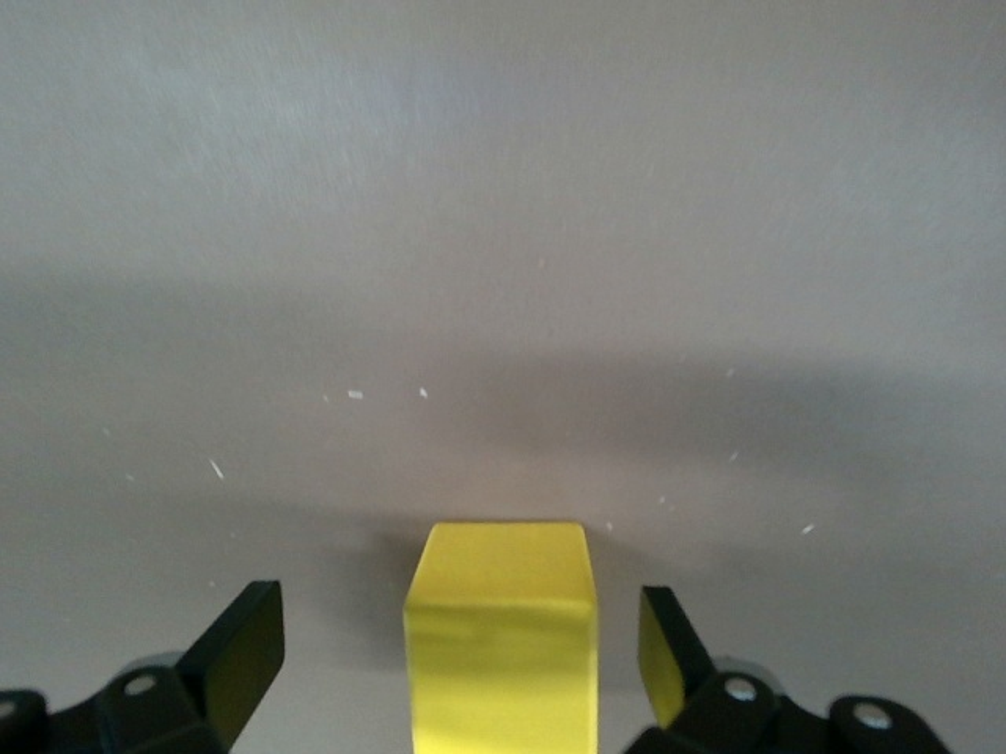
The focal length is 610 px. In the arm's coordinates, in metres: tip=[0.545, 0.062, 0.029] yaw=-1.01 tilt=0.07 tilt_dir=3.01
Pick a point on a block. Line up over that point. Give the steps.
Block: at (503, 647)
Where the gripper would land: (466, 600)
Offset right in the image ≈ 0.011 m
Offset up in the image ≈ -0.006 m
Image right, in the arm's axes = (cos(yaw), sin(yaw)) = (cos(-1.01), sin(-1.01)) = (0.532, -0.847)
Image up, in the arm's axes = (-sin(yaw), cos(yaw)) = (0.847, 0.532)
Move = offset right × image right + offset up × image up = 0.011 × (0.532, -0.847) + (-0.006) × (0.847, 0.532) = (0.001, -0.013) m
Target = tip + move = (0.545, 0.062) + (0.001, -0.013) = (0.546, 0.049) m
Length of the move = √(0.001² + (-0.013)²) = 0.013 m
Already lined up (within 0.02 m)? 0.013 < 0.02, so yes
